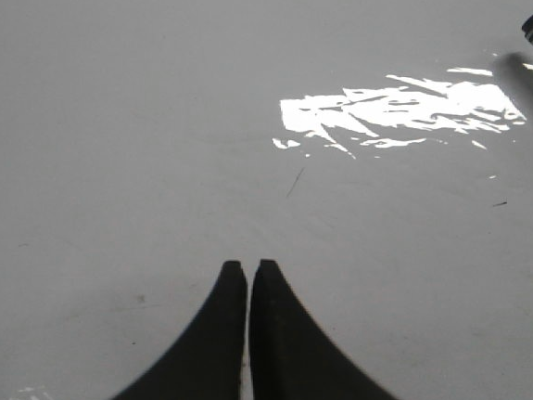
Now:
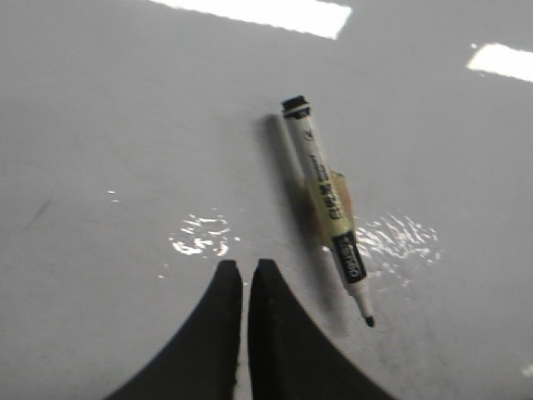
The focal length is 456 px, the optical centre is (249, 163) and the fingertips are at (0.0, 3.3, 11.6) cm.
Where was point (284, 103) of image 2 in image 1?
[523, 27]
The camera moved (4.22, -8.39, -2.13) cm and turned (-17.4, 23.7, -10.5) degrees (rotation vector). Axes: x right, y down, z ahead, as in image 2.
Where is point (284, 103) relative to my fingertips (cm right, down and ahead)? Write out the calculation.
Match in image 1: (523, 27)
Lens distortion: small
Corrected for the turn = (523, 27) rotated by (17.4, -23.7, 10.5) degrees = (355, -71)
Disparity in y = -71 - 103 = -174 px
Pixels from centre = -71 - 163 = -234 px
Depth = (focal length × move down - pixels from centre × move ahead) / disparity = (456 × (-8.39) - (-234) × (-2.13)) / (-174) = (-3825.84 - 498.42) / (-174) = -4324.26 / (-174) = 24.9 cm
Right of the camera = (x - centre x) × depth / focal length = (284 - 249) × 24.9 / 456 = 1.9 cm
Down from the camera = (y - centre y) × depth / focal length = (103 - 163) × 24.9 / 456 = -3.3 cm
From the fingertips = (right, down, depth) - fingertips = (1.9, -3.3, 24.9) - (0.0, 3.3, 11.6) = (1.9, -6.6, 13.3) cm
Between the fingers? no
